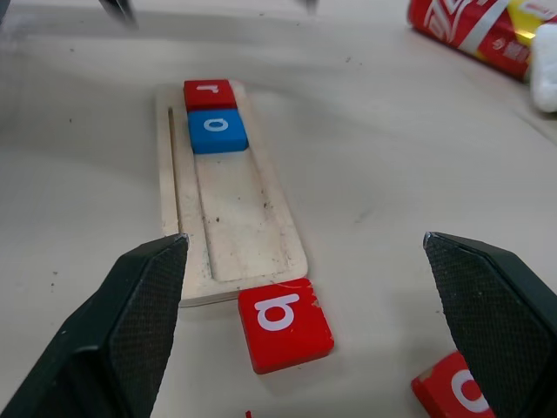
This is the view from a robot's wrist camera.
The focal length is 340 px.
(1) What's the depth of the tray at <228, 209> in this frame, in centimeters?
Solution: 17.1 cm, roughly.
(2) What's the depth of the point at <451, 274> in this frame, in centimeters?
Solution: 8.8 cm, roughly.
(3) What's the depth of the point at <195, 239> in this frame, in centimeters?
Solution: 15.6 cm, roughly.
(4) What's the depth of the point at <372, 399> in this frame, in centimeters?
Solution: 11.8 cm, roughly.
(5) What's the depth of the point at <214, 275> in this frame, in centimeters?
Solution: 14.2 cm, roughly.
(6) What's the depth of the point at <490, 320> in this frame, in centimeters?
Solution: 7.2 cm, roughly.
